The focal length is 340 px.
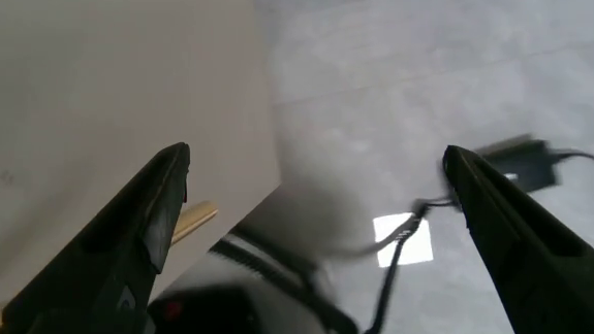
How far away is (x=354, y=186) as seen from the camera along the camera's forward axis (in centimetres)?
75.7

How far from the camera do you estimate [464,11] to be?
0.71 metres

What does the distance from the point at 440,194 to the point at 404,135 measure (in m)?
0.15

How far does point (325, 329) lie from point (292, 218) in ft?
0.91

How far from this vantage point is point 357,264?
2.557 feet

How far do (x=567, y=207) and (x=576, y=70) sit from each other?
282 millimetres

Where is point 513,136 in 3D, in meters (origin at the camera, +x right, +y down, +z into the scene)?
(0.454, -0.064, 0.706)

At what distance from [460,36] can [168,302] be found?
763mm

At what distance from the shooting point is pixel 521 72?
2.289 feet

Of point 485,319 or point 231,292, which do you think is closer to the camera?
point 231,292

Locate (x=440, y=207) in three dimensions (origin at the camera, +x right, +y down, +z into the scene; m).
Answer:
(0.312, 0.088, 0.737)

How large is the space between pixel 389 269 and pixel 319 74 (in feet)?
1.47

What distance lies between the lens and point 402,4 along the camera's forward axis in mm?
717

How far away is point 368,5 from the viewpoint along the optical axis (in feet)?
2.37

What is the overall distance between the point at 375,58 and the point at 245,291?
536 millimetres

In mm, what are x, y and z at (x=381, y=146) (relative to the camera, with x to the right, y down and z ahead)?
(185, -44, 739)

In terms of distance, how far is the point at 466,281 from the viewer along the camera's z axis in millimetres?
751

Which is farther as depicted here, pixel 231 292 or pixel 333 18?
pixel 333 18

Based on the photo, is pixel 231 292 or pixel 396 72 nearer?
pixel 231 292

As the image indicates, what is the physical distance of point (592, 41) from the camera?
679 millimetres

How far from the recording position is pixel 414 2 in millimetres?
714
